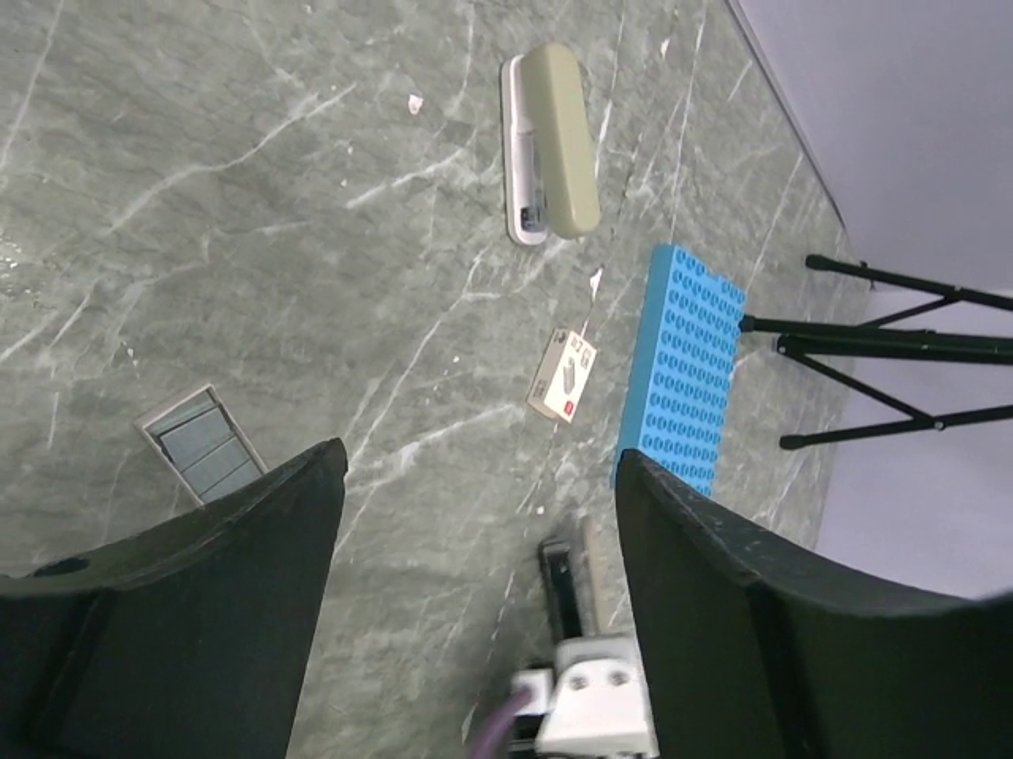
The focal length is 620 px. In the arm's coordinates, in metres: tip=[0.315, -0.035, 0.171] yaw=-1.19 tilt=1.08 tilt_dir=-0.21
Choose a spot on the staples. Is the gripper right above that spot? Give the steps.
Staples: pixel (197, 441)
Where the gripper would land: (220, 405)
Gap right in the image ≈ -0.010 m
Gap up in the image ≈ -0.014 m
Image right, in the arm's axes = (cos(yaw), sin(yaw)) = (cos(-1.19), sin(-1.19)) = (0.372, -0.928)
Image up, in the arm's axes = (-sin(yaw), cos(yaw)) = (0.928, 0.372)
Move = gap right × image right + gap up × image up = -0.010 × (0.372, -0.928) + (-0.014) × (0.928, 0.372) = (-0.017, 0.004) m
Target = tip + move = (0.315, -0.035) + (-0.017, 0.004) = (0.298, -0.031) m
Distance to move = √((-0.017)² + 0.004²) = 0.017 m
Lined up (within 0.02 m)? 0.017 < 0.02, so yes
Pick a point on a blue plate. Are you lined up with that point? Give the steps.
Blue plate: pixel (681, 370)
Where the gripper would land: (220, 405)
Gap right in the image ≈ 0.343 m
Gap up in the image ≈ 0.010 m
Image right, in the arm's axes = (cos(yaw), sin(yaw)) = (cos(-1.19), sin(-1.19)) = (0.372, -0.928)
Image up, in the arm's axes = (-sin(yaw), cos(yaw)) = (0.928, 0.372)
Move = gap right × image right + gap up × image up = 0.343 × (0.372, -0.928) + 0.010 × (0.928, 0.372) = (0.137, -0.315) m
Target = tip + move = (0.315, -0.035) + (0.137, -0.315) = (0.452, -0.350) m
Distance to move = √(0.137² + (-0.315)²) = 0.344 m
Lined up (within 0.02 m)? 0.344 ≥ 0.02, so no
